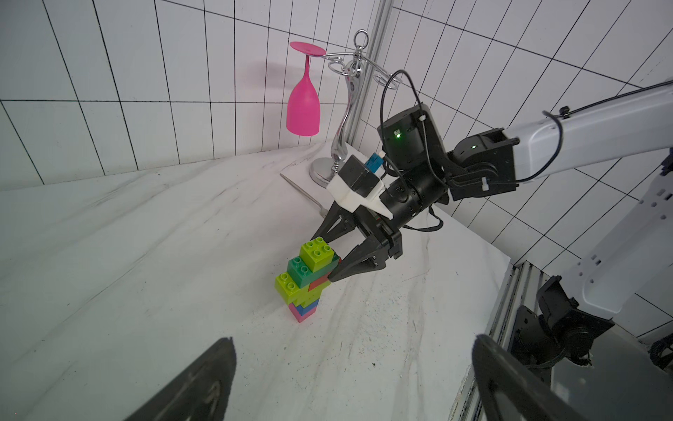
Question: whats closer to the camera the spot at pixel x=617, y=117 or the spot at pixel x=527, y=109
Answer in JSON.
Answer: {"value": "spot at pixel x=617, y=117"}

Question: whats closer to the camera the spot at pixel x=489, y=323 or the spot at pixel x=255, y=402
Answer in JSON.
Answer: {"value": "spot at pixel x=255, y=402"}

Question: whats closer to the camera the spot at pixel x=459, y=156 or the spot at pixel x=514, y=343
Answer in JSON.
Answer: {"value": "spot at pixel x=459, y=156"}

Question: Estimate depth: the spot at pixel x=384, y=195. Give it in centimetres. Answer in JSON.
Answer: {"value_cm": 31.1}

